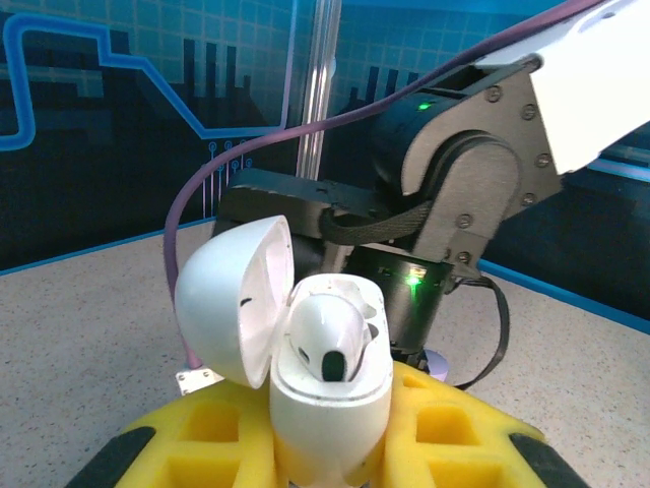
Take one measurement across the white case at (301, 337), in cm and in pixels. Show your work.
Actual size ≈ 4.2 cm
Edge pixels: (212, 239), (385, 428)
Size in the image = √((385 - 212)² + (428 - 239)²) = 256 px
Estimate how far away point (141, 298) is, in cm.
47.5
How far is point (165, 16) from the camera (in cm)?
57.1
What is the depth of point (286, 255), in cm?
8.9
